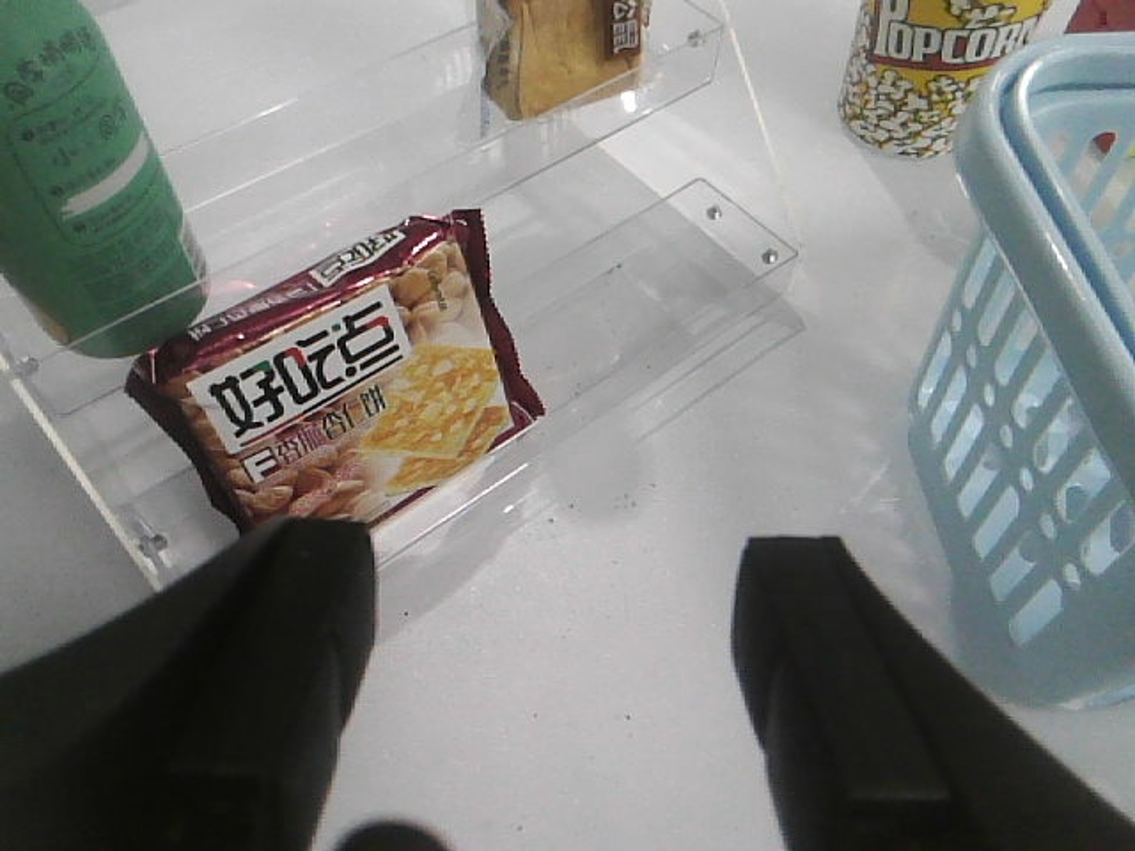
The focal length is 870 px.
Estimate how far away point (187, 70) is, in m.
0.611
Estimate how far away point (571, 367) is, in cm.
46.6
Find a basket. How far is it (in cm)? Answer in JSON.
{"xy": [1022, 398], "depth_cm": 32.1}
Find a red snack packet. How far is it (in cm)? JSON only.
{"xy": [348, 389], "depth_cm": 34.3}
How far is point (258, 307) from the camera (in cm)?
32.3
